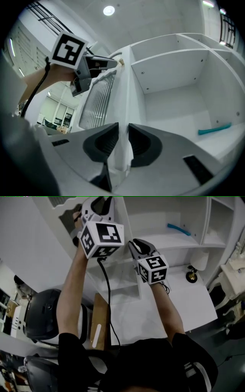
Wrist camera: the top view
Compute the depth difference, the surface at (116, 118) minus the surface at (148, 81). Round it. -16 cm
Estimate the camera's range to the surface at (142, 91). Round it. 34 cm
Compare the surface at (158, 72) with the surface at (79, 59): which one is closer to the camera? The surface at (79, 59)
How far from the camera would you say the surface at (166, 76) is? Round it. 24 cm
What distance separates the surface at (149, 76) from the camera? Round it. 26 cm
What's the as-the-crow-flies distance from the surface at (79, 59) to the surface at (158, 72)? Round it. 29 cm
